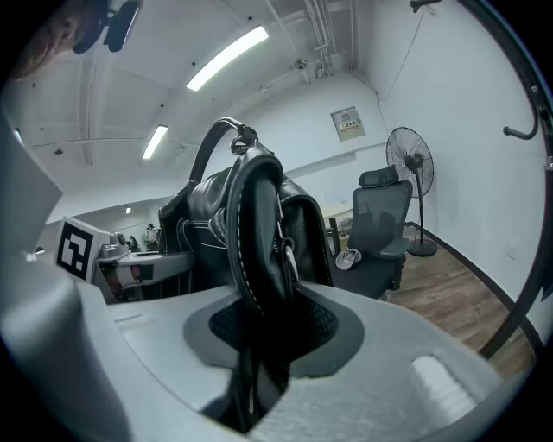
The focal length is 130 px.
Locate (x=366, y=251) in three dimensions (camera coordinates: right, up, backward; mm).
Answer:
(698, -261, -884)

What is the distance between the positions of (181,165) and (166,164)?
512mm

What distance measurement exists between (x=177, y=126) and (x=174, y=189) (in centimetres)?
215.7

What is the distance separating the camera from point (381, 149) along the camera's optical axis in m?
1.59

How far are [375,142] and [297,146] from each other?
1305mm

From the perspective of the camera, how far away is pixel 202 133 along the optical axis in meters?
2.51

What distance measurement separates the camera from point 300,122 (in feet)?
6.60

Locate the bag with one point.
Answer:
(258,216)

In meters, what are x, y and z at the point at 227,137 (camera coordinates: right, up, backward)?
(-1.193, 1.946, -2.751)

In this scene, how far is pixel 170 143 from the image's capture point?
2437 millimetres

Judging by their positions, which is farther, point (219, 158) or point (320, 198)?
point (219, 158)

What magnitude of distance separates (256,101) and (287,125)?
88.9cm

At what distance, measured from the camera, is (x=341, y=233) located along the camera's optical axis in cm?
203.8

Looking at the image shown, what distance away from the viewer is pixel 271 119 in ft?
7.23

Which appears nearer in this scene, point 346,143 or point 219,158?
point 346,143

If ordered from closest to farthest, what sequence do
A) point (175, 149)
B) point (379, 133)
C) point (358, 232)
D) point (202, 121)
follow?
point (358, 232) → point (379, 133) → point (202, 121) → point (175, 149)

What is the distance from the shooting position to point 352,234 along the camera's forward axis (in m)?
1.01

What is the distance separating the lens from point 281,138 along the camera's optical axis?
2.24m
